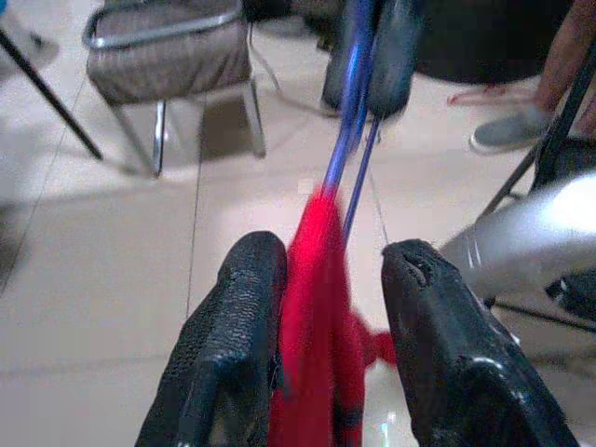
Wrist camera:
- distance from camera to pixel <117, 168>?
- 1258 mm
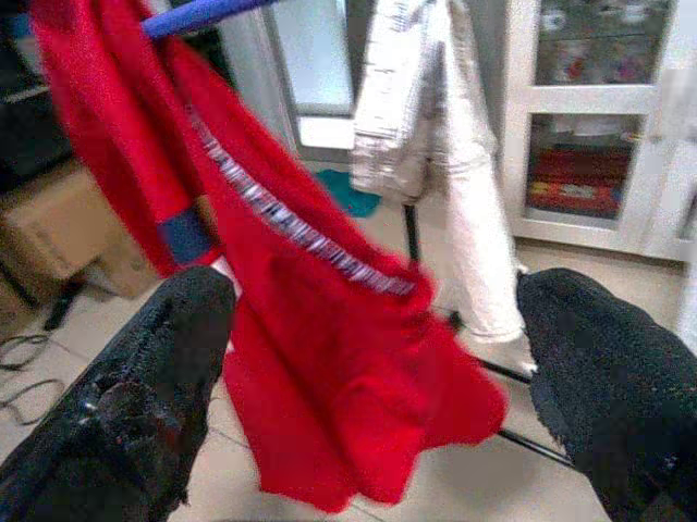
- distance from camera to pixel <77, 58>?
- 209 mm
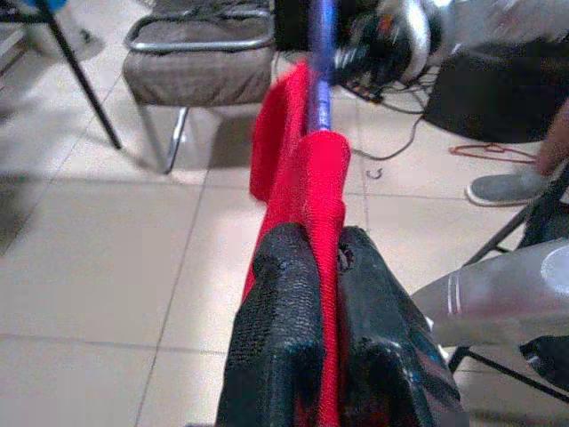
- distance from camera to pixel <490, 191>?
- 1197 mm
